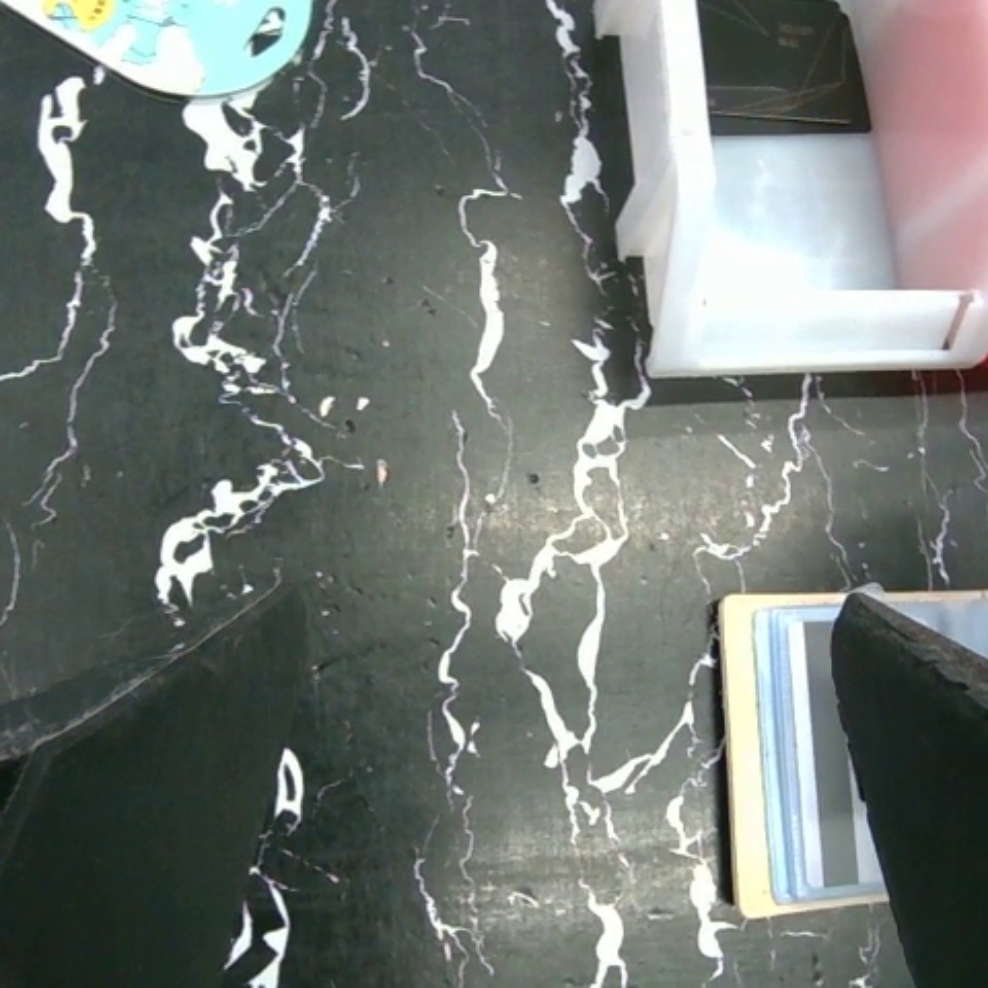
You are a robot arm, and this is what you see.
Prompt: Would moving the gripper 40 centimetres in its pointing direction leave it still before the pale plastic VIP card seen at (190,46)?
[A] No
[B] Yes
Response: [A]

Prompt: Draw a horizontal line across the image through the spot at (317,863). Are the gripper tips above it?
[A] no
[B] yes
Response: [B]

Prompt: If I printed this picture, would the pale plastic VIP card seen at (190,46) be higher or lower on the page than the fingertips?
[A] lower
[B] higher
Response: [B]

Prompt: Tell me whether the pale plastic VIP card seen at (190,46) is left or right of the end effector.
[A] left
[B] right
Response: [A]

